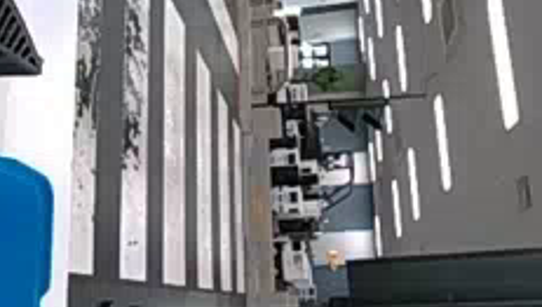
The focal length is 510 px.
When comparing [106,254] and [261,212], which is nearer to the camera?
[106,254]

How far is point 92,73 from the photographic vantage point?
2539 mm

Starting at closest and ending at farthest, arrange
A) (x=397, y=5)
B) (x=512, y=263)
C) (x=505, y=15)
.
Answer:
(x=512, y=263), (x=505, y=15), (x=397, y=5)

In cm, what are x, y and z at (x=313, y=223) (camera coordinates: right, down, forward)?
(53.6, 93.7, 674.7)

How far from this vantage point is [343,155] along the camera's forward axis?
684.1 cm

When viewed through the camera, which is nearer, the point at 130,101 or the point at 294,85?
the point at 130,101

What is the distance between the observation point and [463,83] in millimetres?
5267

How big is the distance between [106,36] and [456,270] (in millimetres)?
2094

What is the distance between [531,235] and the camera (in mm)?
3886

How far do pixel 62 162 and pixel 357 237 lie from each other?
20.515 feet

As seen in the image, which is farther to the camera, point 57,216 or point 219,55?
point 219,55

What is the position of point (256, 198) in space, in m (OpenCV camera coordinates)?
(-0.205, 0.599, 6.758)

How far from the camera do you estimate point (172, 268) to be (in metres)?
3.491

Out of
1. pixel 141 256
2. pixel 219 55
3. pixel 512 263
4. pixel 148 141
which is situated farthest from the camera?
pixel 219 55

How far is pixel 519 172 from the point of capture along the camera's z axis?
13.475 feet

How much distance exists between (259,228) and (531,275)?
5.170m

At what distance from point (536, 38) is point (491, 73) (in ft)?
2.540

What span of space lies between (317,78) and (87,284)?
199.69 inches

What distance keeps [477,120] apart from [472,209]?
83.9 cm

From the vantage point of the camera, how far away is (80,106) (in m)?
2.364

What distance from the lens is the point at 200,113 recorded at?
467.3 cm

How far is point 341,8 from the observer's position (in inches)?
273.25

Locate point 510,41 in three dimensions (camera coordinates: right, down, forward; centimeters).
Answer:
(186.5, -87.4, 430.3)
